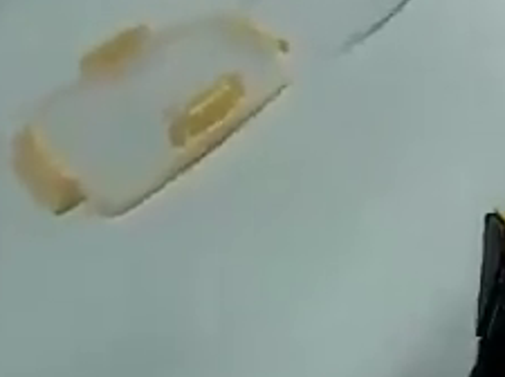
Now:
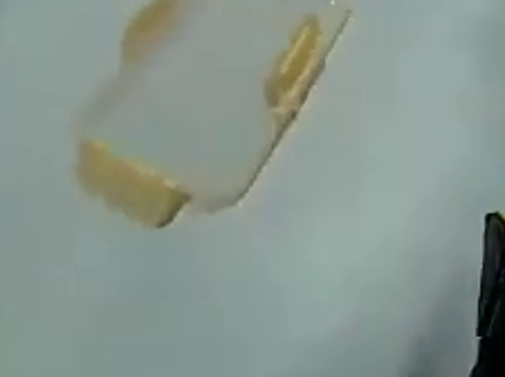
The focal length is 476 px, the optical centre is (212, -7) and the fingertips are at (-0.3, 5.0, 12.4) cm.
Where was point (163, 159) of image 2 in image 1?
[78, 162]
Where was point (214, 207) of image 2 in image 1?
[104, 212]
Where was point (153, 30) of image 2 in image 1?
[117, 62]
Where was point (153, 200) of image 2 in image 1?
[54, 192]
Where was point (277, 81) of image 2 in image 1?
[184, 124]
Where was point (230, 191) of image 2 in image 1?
[119, 203]
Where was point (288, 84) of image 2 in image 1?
[196, 130]
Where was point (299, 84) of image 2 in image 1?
[208, 133]
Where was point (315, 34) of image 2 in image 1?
[236, 94]
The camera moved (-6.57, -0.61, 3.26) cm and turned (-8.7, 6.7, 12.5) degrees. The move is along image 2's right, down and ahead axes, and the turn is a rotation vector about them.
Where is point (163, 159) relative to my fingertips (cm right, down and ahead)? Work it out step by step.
In image 1: (78, 162)
Lens distortion: noticeable, but triangulation still works here
Without the rotation = (78, 162) rotated by (8.7, -6.7, -12.5) degrees = (56, 119)
Shift in x = 56 − 163 = -107 px
Pixels from centre = 56 − 212 = -156 px
Depth = (focal length × move right − pixels from centre × move ahead) / shift = (476 × (-6.57) − (-156) × 3.26) / (-107) = (-3127.32 − (-508.56)) / (-107) = -2618.76 / (-107) = 24.5 cm
Right of the camera ≈ -2.6 cm
Down from the camera ≈ 8.9 cm
Offset = (right, down, depth) − fingertips = (-2.6, 8.9, 24.5) − (-0.3, 5.0, 12.4) = (-2.3, 3.9, 12.1) cm
Would closing now pinch that exact spot? no
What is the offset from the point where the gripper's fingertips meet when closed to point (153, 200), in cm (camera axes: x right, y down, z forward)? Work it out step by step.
In image 1: (54, 192)
Lens distortion: too large to triangulate
Depth by eye ≈ 21.7 cm
Right of the camera ≈ -2.9 cm
Down from the camera ≈ 10.2 cm
Offset = (right, down, depth) − fingertips = (-2.9, 10.2, 21.7) − (-0.3, 5.0, 12.4) = (-2.6, 5.2, 9.3) cm
Would closing now pinch that exact spot? no
